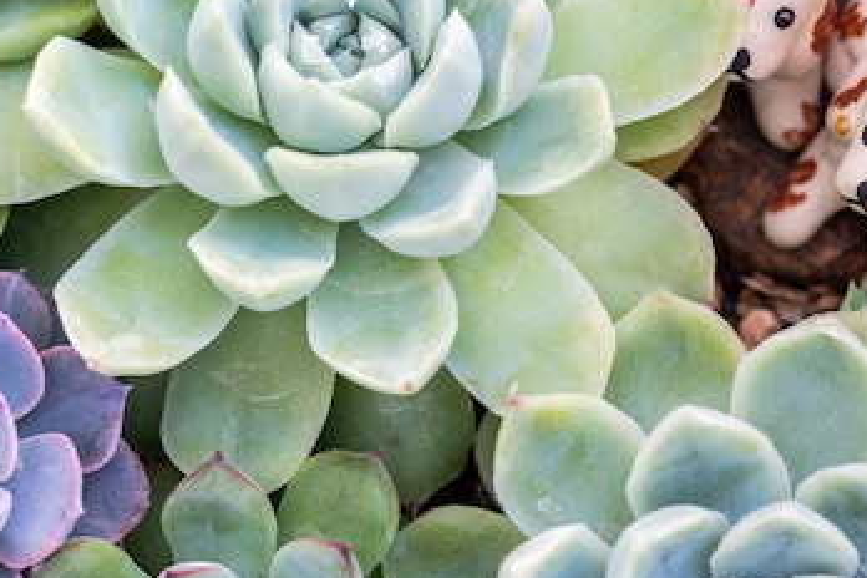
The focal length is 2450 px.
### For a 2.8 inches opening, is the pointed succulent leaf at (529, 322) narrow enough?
Yes

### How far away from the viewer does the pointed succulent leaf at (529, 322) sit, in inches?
Approximately 17.9 inches

